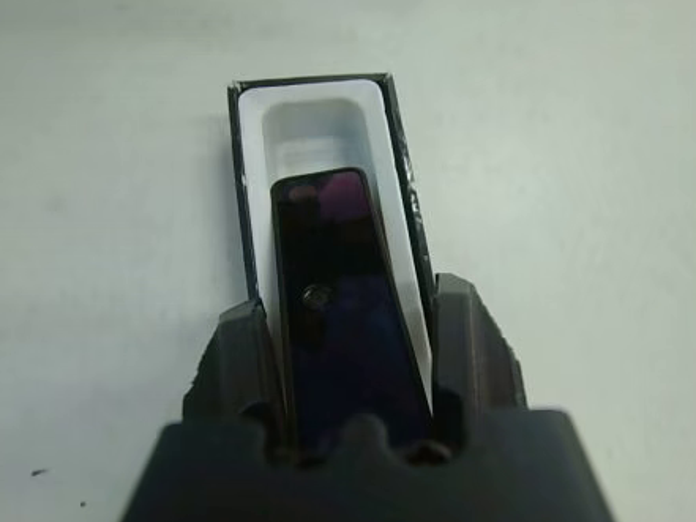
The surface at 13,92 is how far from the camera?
16.2 centimetres from the camera.

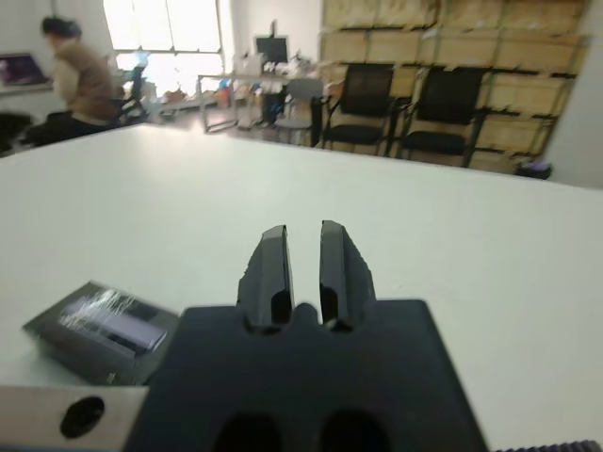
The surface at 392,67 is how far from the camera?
210.1 centimetres from the camera.

